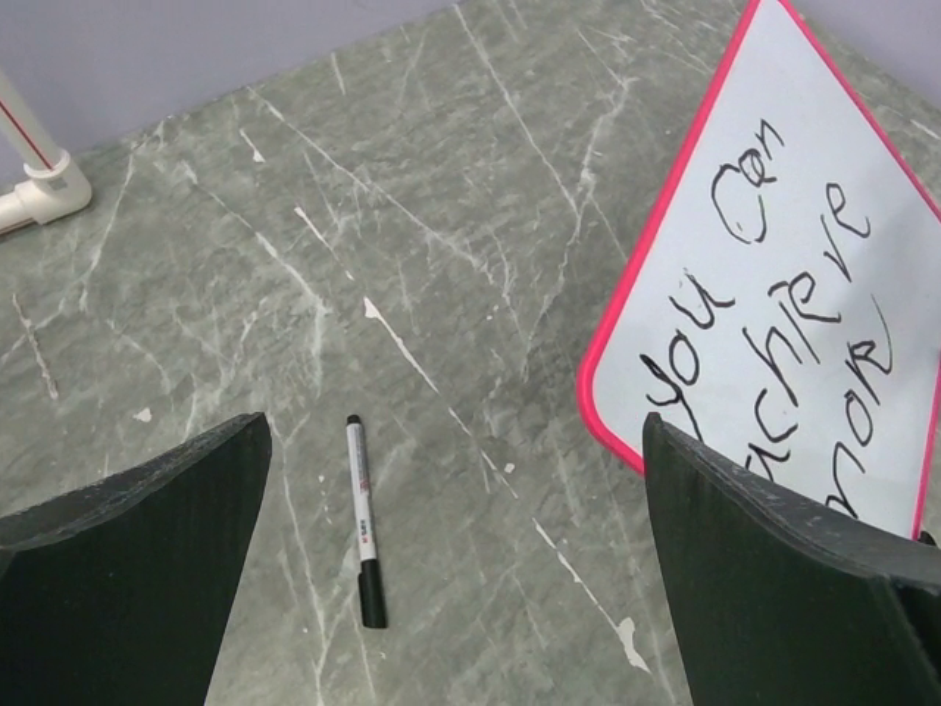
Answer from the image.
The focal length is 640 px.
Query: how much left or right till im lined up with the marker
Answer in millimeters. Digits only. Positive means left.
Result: 67
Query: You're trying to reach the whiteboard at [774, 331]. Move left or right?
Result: right
